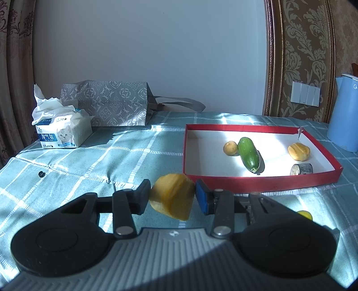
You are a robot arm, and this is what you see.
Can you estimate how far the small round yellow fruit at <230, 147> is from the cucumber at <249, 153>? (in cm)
4.2

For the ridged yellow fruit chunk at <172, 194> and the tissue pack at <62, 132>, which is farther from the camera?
tissue pack

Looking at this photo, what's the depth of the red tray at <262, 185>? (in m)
0.208

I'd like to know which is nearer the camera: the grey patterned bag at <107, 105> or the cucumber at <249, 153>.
cucumber

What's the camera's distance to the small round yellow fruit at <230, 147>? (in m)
0.296

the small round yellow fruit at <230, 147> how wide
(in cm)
2.9

